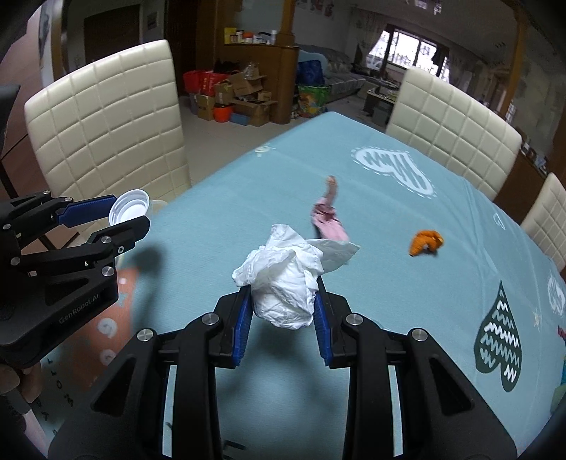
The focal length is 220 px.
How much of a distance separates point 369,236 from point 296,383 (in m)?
0.170

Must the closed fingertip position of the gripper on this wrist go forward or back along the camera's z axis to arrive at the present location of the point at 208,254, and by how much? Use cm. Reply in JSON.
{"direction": "forward", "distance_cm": 6.8}

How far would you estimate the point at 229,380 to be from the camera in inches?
5.04

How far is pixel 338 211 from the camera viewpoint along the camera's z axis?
0.253 metres

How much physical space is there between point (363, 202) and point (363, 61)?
591.6cm

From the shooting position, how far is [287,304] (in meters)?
0.093

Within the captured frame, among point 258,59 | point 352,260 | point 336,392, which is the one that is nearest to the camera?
point 336,392

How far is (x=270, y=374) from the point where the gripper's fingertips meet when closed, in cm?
7.3

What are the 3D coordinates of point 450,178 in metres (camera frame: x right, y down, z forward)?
(0.369, -0.108, 0.367)

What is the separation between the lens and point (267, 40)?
159.7cm

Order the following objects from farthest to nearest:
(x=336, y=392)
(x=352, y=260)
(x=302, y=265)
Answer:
(x=352, y=260) → (x=336, y=392) → (x=302, y=265)

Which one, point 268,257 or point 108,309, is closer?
point 268,257

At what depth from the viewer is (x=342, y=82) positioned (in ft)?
9.165

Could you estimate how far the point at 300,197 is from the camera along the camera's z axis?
26.1 cm

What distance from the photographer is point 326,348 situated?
6.8cm

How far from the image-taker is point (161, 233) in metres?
0.207

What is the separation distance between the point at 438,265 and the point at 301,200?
0.191 metres

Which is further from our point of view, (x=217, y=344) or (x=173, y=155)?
(x=173, y=155)

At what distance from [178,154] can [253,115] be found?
1.706 metres

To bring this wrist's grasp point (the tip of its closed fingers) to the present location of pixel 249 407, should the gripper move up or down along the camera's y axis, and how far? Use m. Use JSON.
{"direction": "down", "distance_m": 0.092}

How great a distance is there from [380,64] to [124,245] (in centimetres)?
614.9

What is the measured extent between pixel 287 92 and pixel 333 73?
209.6 centimetres

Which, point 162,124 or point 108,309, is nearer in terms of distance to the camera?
point 108,309

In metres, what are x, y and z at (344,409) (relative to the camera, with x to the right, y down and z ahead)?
(0.047, 0.138, 0.117)

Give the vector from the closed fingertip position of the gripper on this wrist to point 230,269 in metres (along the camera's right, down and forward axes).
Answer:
(-0.047, 0.001, 0.061)

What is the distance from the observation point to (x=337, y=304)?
87mm

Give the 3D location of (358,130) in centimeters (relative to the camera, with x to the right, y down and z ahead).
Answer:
(16.9, -21.7, 43.3)
